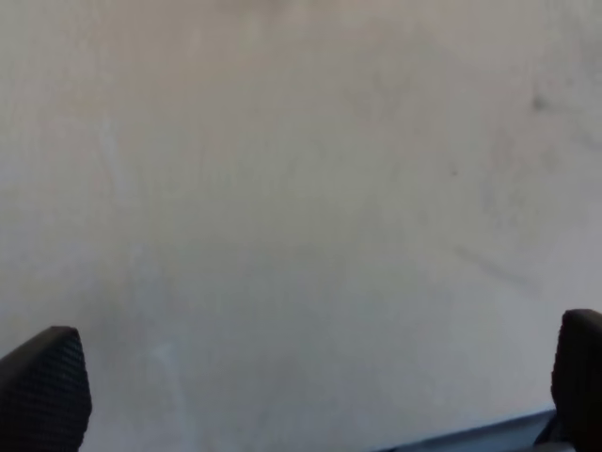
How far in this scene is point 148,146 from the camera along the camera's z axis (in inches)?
13.10

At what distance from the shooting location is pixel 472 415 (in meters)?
0.313

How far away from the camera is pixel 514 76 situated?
34.2cm

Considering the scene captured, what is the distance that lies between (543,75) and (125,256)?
0.264 metres

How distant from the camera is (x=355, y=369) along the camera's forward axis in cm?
31.5

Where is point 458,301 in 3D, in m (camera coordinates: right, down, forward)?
(0.087, 0.042, 0.322)

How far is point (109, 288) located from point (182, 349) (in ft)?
0.173

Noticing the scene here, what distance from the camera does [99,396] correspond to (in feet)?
1.020

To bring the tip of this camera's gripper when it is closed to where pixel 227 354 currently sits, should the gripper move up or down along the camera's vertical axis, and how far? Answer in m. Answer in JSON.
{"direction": "down", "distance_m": 0.042}

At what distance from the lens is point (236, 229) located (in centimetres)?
32.6

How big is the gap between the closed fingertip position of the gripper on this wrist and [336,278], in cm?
20.4

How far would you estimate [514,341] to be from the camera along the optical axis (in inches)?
12.58

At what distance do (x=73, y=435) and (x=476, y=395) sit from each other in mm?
250

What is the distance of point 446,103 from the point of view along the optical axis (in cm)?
33.9

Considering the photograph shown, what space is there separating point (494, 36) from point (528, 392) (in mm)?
206

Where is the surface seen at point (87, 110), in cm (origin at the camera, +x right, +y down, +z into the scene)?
(-12.6, -6.8, 33.5)

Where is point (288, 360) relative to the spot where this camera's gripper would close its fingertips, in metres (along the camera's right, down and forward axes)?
(-0.012, 0.045, 0.196)

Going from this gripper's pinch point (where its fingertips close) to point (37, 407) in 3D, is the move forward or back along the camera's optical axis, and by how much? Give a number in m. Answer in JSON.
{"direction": "back", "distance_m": 0.020}

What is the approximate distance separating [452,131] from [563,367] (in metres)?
0.237

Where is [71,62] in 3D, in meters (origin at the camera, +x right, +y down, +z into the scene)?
(-0.136, -0.096, 0.339)

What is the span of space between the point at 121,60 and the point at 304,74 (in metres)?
0.107

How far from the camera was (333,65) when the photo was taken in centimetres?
34.2
